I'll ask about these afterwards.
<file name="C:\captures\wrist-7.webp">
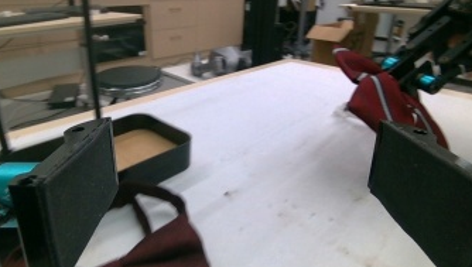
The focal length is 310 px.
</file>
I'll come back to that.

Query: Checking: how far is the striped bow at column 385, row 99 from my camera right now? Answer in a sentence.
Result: The z-distance from the camera to the striped bow at column 385, row 99 is 26.1 cm.
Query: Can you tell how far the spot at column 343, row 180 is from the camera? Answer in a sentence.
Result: The camera's distance to the spot at column 343, row 180 comes out to 30.9 cm.
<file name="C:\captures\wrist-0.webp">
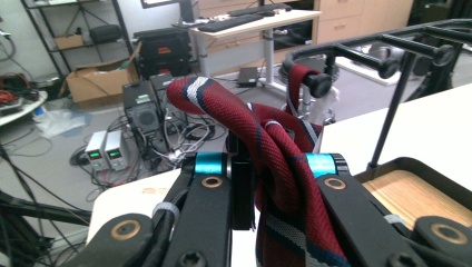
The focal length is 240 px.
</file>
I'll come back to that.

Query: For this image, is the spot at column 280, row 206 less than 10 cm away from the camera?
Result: yes
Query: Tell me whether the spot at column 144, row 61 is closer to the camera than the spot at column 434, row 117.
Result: no
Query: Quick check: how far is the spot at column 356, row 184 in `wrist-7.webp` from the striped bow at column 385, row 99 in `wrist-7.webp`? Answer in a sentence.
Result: Measured in 3D, the distance from the spot at column 356, row 184 in `wrist-7.webp` to the striped bow at column 385, row 99 in `wrist-7.webp` is 8.8 cm.
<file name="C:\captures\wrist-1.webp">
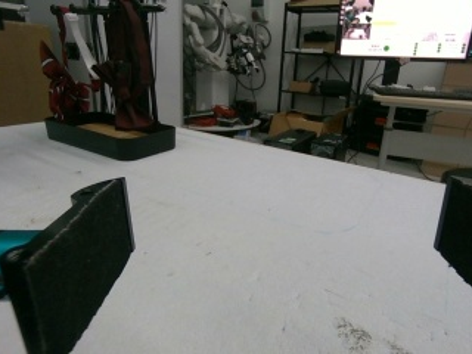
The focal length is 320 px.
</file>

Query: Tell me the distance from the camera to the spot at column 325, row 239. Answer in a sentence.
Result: The spot at column 325, row 239 is at a depth of 25.3 cm.
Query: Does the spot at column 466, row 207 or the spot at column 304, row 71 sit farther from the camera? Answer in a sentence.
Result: Seen from the camera, of the spot at column 466, row 207 and the spot at column 304, row 71 the further one is the spot at column 304, row 71.
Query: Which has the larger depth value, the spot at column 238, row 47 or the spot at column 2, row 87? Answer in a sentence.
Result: Of the pair the spot at column 238, row 47 and the spot at column 2, row 87, the one farther out is the spot at column 238, row 47.
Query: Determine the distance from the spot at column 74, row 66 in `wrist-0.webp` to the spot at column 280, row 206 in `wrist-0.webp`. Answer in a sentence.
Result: The real-world distance between the spot at column 74, row 66 in `wrist-0.webp` and the spot at column 280, row 206 in `wrist-0.webp` is approximately 310.9 cm.
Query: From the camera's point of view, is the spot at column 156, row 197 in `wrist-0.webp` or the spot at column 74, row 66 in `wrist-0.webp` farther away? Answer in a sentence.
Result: Measured from the camera, the farther of the spot at column 74, row 66 in `wrist-0.webp` and the spot at column 156, row 197 in `wrist-0.webp` is the spot at column 74, row 66 in `wrist-0.webp`.
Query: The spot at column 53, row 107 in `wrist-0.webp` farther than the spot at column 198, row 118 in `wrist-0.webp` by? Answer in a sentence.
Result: Subtracting the depth of the spot at column 198, row 118 in `wrist-0.webp` from that of the spot at column 53, row 107 in `wrist-0.webp` gives 50.5 cm.
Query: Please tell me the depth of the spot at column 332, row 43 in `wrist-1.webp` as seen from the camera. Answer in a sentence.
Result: The spot at column 332, row 43 in `wrist-1.webp` sits 291.4 cm from the camera.
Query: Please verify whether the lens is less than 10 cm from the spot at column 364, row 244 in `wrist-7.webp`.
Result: no
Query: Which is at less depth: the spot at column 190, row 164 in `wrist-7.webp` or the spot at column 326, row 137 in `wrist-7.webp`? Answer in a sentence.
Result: Of the spot at column 190, row 164 in `wrist-7.webp` and the spot at column 326, row 137 in `wrist-7.webp`, the one in front from the camera's view is the spot at column 190, row 164 in `wrist-7.webp`.
